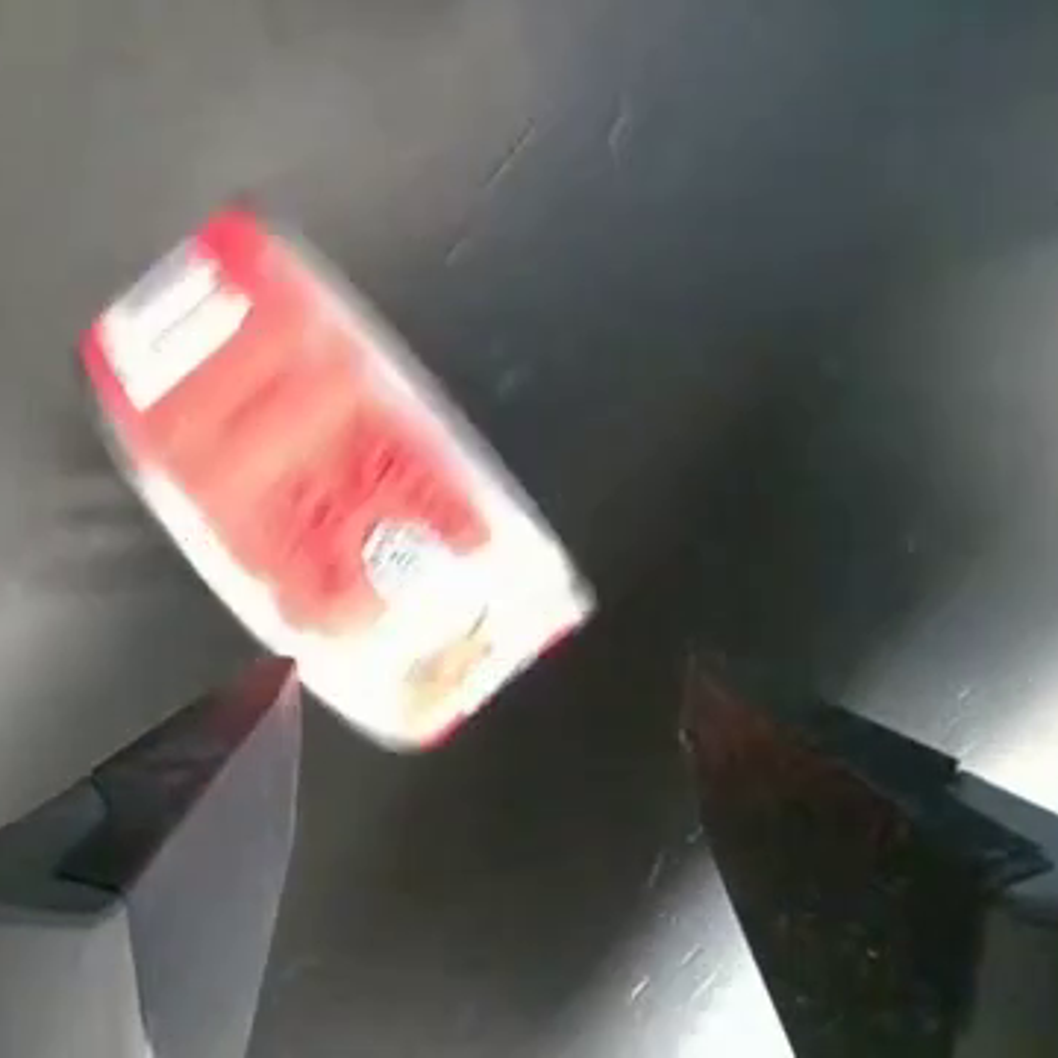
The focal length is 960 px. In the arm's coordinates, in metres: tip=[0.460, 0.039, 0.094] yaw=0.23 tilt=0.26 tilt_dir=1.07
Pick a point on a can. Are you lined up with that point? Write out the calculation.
Can: pixel (333, 483)
Going straight down, the gripper lands at: (485, 664)
Offset right in the picture ≈ -0.018 m
Offset up in the picture ≈ 0.023 m
Picture right, in the arm's axes = (cos(yaw), sin(yaw)) = (cos(0.23), sin(0.23)) = (0.974, 0.228)
Picture up, in the arm's axes = (-sin(yaw), cos(yaw)) = (-0.228, 0.974)
Move = offset right × picture right + offset up × picture up = -0.018 × (0.974, 0.228) + 0.023 × (-0.228, 0.974) = (-0.023, 0.018) m
New position = tip + move = (0.460, 0.039) + (-0.023, 0.018) = (0.437, 0.057) m
Length of the move = √((-0.023)² + 0.018²) = 0.029 m
Lined up (within 0.02 m)? 0.029 ≥ 0.02, so no
